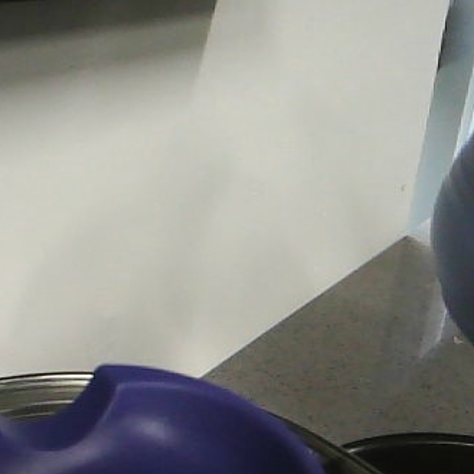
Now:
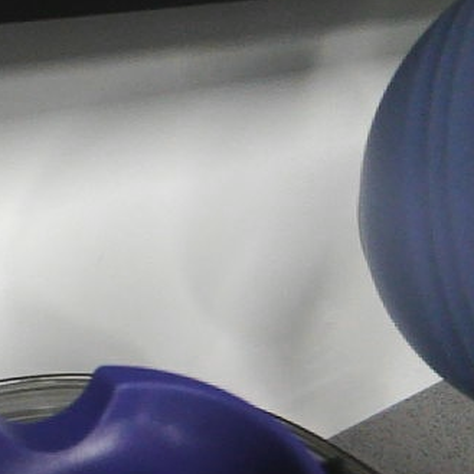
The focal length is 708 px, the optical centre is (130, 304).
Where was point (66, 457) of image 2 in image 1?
moved
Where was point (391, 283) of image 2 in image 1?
moved
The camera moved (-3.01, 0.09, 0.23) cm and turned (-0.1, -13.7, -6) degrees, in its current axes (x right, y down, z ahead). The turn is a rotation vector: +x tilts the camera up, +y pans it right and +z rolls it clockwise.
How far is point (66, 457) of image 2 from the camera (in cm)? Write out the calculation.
Same point in image 1: it moved, so can't triangulate
Depth ≈ 9.8 cm
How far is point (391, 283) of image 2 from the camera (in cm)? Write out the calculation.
Same point in image 1: it moved, so can't triangulate
Depth ≈ 21.6 cm
